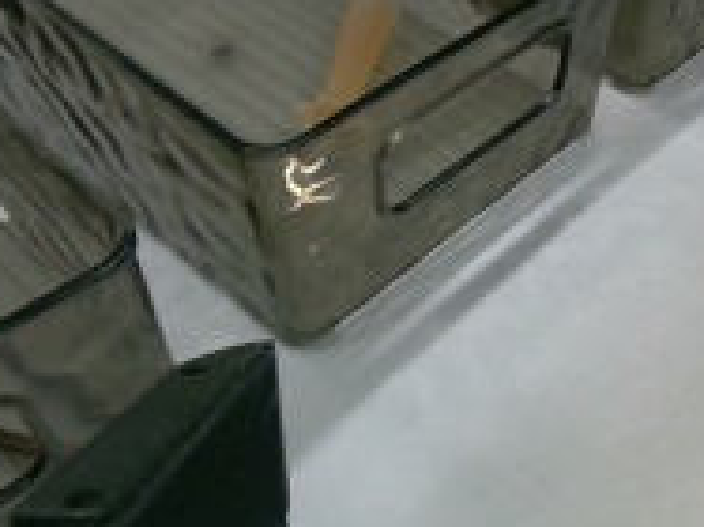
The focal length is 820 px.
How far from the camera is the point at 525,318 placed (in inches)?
9.85

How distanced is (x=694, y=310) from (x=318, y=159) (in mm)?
132

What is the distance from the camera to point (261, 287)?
0.774 feet

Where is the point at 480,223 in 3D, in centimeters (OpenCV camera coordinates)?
(4.4, -1.4, 27.8)

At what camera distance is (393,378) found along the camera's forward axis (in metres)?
0.239

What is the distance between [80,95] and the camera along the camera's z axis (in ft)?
0.830

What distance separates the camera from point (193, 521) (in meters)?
0.075

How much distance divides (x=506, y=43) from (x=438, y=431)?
110 mm

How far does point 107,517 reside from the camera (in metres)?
0.066

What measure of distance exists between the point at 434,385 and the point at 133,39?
0.648 ft

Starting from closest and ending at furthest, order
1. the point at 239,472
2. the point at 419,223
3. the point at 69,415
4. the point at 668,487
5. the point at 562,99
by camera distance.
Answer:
the point at 239,472 < the point at 69,415 < the point at 668,487 < the point at 419,223 < the point at 562,99

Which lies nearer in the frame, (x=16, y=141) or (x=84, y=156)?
(x=16, y=141)

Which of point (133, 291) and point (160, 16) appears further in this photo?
point (160, 16)

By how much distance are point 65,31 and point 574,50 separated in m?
0.145

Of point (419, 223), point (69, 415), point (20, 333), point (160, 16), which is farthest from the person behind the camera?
point (160, 16)

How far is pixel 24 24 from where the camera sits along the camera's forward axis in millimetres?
252

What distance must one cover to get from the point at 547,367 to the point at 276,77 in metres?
0.162

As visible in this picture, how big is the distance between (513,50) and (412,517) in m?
0.133

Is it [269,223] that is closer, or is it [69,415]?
[69,415]

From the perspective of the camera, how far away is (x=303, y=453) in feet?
0.741

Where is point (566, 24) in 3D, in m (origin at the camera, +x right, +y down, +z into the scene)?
(0.065, -0.073, 0.246)

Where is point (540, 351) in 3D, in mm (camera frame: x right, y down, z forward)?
(57, 27, 241)

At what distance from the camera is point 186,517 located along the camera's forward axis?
0.074m
